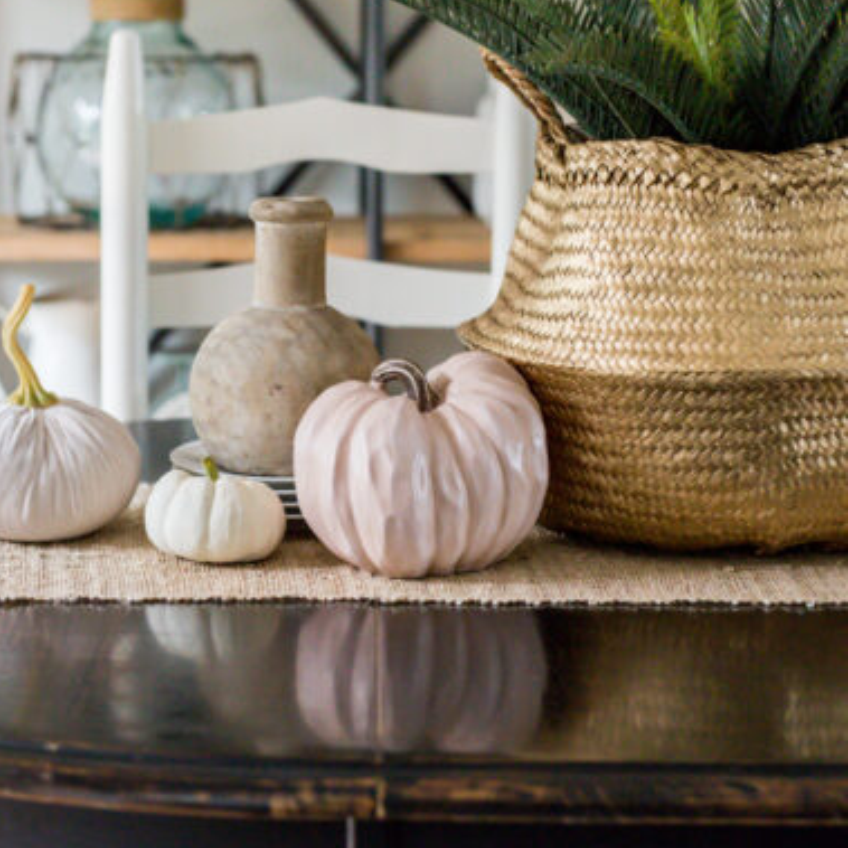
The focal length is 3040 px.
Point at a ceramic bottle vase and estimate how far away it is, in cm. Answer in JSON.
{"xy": [276, 345], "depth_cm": 203.1}
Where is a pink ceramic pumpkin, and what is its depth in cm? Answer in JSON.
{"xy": [424, 466], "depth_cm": 190.6}
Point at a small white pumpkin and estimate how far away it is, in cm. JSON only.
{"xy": [30, 459], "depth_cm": 198.5}
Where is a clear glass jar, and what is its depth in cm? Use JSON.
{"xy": [162, 99], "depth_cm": 349.6}
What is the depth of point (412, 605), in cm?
190.6
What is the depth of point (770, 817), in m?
1.632
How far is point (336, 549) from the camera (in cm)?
195.8
